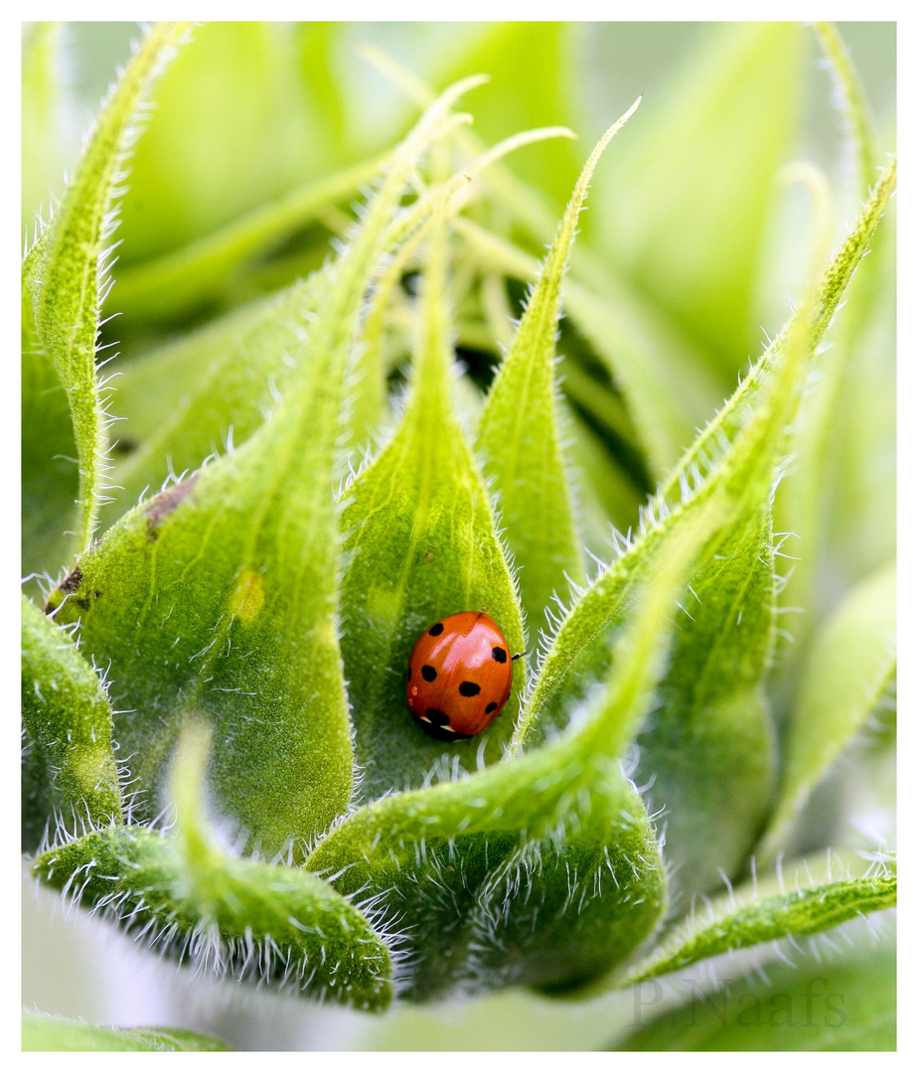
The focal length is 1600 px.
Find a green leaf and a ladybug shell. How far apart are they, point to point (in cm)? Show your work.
Green leaf: at (245, 586), depth ≈ 7.6 cm
Ladybug shell: at (459, 676), depth ≈ 7.8 cm
Gap in the image plane ≈ 1.1 cm
Depth gap = 7.8 - 7.6 = 0.2 cm
Distance = sqrt(gap in the image plane^2 + depth gap^2) = sqrt(1.1^2 + 0.2^2) = 1.1 cm
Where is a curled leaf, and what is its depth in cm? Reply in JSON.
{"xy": [64, 733], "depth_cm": 7.9}
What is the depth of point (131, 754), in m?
0.082
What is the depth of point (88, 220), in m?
0.077
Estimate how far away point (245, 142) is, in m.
0.109
